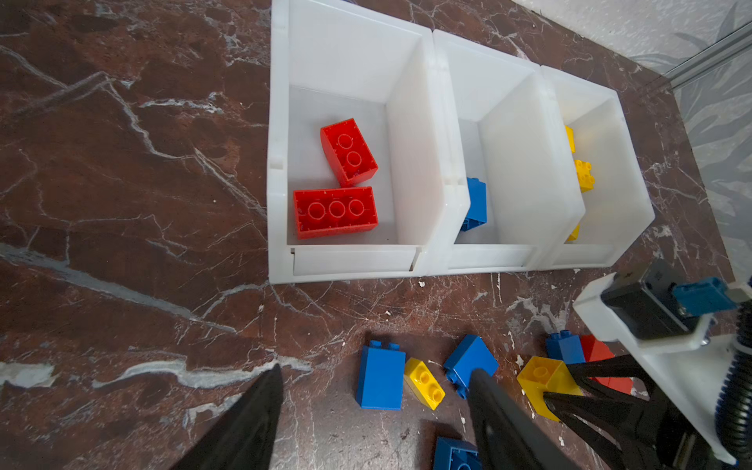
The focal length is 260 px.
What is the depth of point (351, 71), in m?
0.232
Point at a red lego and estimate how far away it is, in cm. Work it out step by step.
Pixel: (353, 165)
Endpoints: (328, 162), (365, 142)
Apparent span = sqrt((365 - 328)^2 + (162 - 142)^2) = 42 px
Real span: about 3.6 cm
Depth = focal length * real span / apparent span = 260 * 3.6 / 42 = 22.3 cm
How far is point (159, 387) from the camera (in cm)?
16.4
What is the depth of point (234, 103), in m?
0.222
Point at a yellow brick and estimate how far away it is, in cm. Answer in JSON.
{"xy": [419, 377], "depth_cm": 20.0}
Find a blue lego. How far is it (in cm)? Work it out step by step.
Pixel: (382, 361)
Endpoints: (359, 373), (402, 377)
Apparent span = sqrt((402 - 359)^2 + (377 - 373)^2) = 43 px
Real span: about 3.4 cm
Depth = focal length * real span / apparent span = 260 * 3.4 / 43 = 20.6 cm
